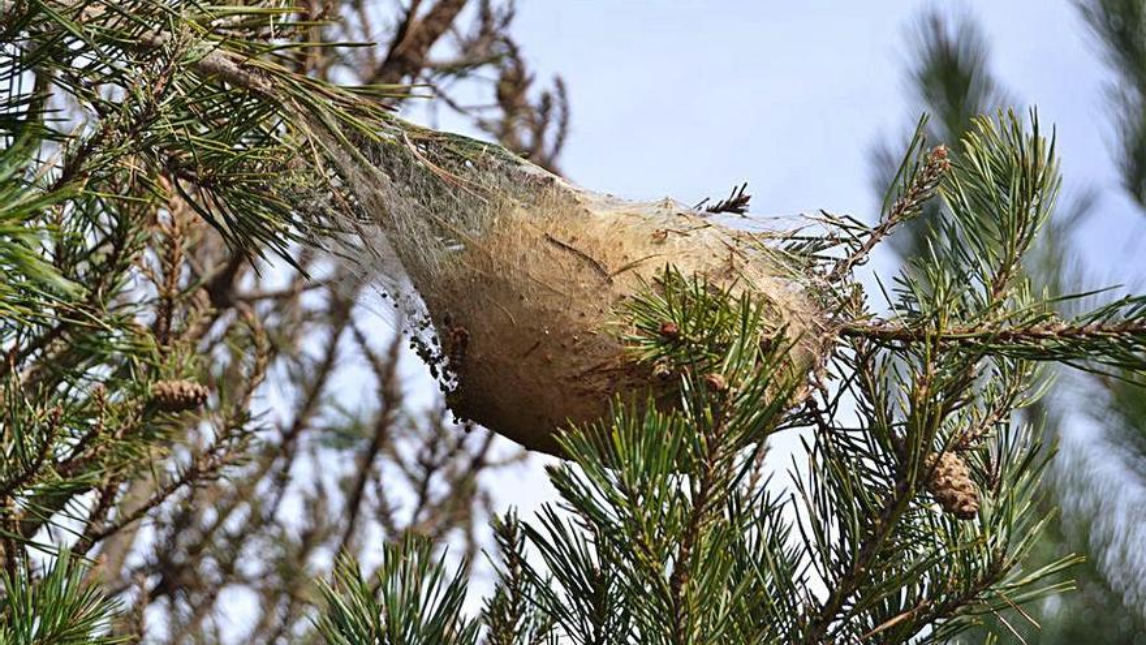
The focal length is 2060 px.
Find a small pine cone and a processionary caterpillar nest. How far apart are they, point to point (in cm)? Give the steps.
Small pine cone: pixel (953, 486), depth ≈ 99.7 cm
Processionary caterpillar nest: pixel (548, 276), depth ≈ 113.8 cm
Difference in the image plane ≈ 22.3 cm
Depth difference = 113.8 - 99.7 = 14.1 cm
Distance = √(difference in the image plane² + depth difference²) = √(22.3² + 14.1²) = 26.4 cm
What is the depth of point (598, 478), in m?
0.97
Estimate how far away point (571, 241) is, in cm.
115.4
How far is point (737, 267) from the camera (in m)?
1.14
